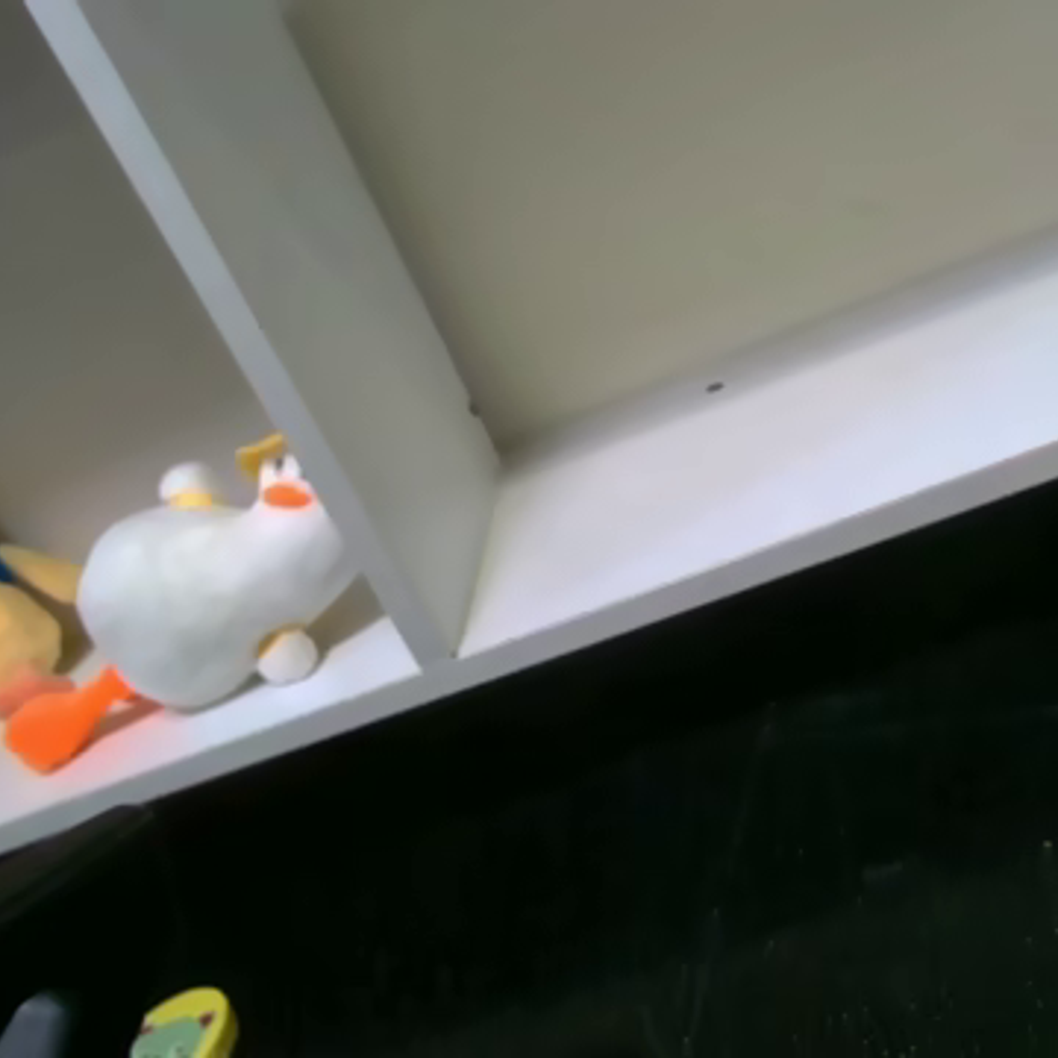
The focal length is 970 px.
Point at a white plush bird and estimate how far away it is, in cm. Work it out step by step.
Pixel: (213, 577)
Edges: (130, 518), (198, 706)
Span in pixels = √((198 − 130)² + (706 − 518)²) = 200 px
Real span ≈ 7.4 cm
Distance from the camera = focal length × real span / span in pixels = 970 × 7.4 / 200 = 35.9 cm
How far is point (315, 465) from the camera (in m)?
0.29
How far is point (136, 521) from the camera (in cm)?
35.6
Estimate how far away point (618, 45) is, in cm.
42.4
